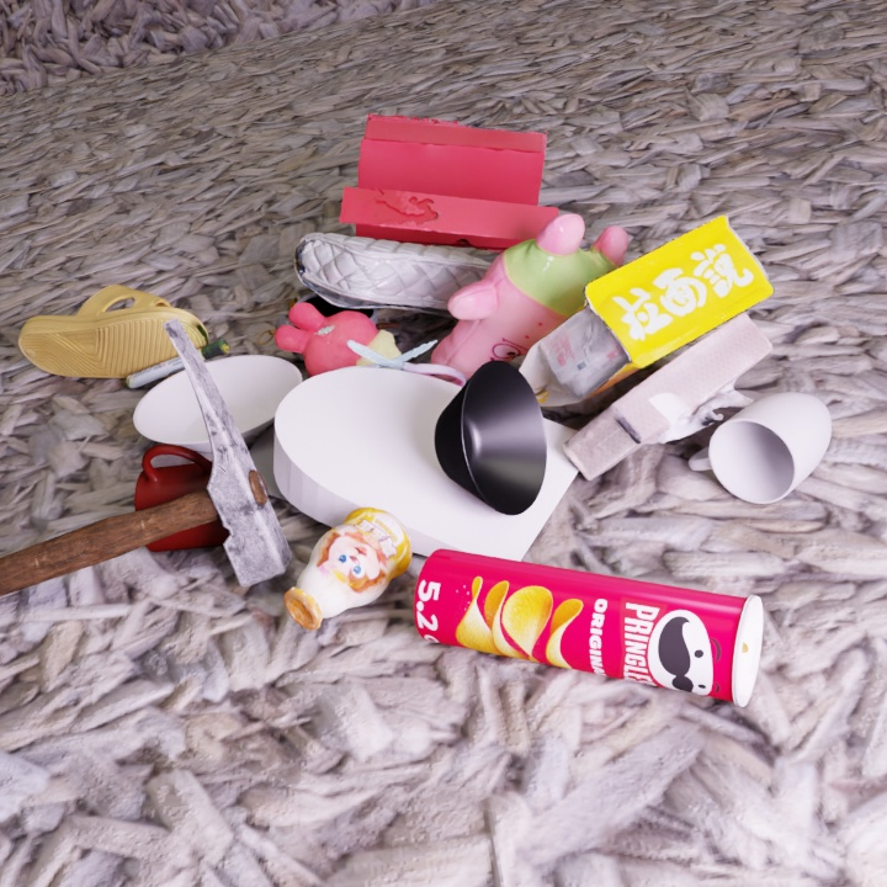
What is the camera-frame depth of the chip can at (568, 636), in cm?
75.9
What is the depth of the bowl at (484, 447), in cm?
91.1
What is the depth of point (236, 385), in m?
1.13
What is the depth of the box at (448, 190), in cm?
143.3
